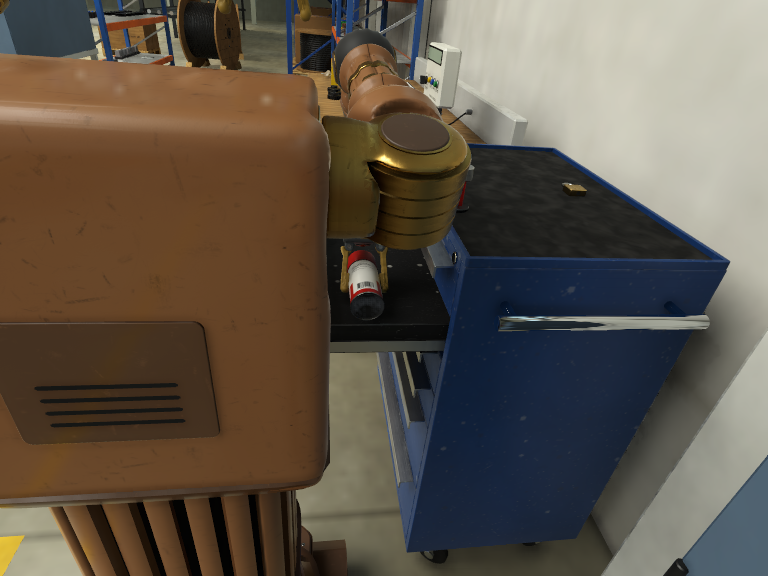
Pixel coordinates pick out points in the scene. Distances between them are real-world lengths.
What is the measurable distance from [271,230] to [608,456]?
1.014 metres

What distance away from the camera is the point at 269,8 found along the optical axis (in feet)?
74.450

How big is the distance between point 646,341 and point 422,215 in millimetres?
646

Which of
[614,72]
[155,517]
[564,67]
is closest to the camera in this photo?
[155,517]

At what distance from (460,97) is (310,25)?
784.4 centimetres

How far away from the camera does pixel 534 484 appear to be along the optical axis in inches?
40.94

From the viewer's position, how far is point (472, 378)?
82.8 cm

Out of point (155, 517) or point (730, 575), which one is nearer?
point (730, 575)

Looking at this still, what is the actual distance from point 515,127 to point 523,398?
97.5cm

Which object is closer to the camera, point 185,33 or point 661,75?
point 661,75

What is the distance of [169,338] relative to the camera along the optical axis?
32.4 cm

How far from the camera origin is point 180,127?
259mm

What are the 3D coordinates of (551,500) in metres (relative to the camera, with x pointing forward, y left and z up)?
(1.086, -0.402, -0.510)

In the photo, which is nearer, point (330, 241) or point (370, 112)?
point (370, 112)

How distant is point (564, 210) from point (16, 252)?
88.5cm

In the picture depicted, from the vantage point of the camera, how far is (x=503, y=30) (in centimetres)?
208.5

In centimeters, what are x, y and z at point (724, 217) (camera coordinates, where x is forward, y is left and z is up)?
(94.9, -71.5, 14.8)

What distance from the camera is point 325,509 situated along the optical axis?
4.418 ft

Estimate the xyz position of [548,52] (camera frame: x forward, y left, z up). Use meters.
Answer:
(1.676, -0.610, 0.873)

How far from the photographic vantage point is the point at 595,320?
27.93 inches

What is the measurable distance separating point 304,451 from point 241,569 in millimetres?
234

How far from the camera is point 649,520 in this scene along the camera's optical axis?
953mm

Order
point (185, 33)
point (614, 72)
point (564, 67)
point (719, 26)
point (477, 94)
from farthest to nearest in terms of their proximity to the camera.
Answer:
1. point (185, 33)
2. point (477, 94)
3. point (564, 67)
4. point (614, 72)
5. point (719, 26)
